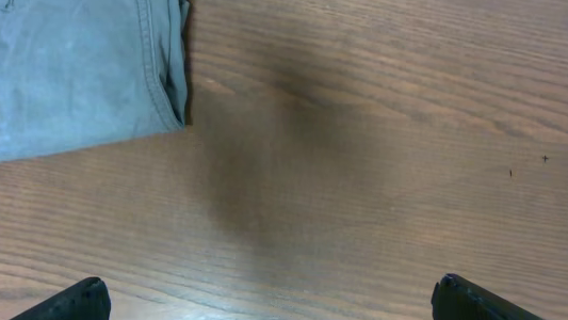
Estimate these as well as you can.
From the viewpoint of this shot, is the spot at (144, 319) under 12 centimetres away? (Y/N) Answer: N
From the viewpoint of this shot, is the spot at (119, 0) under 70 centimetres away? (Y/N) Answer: Y
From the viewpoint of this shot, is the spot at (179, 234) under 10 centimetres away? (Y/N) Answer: N
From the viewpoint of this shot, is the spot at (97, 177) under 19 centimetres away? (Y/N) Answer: N
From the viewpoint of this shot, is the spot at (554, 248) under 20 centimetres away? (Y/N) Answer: N
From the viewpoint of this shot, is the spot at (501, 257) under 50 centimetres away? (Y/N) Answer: Y
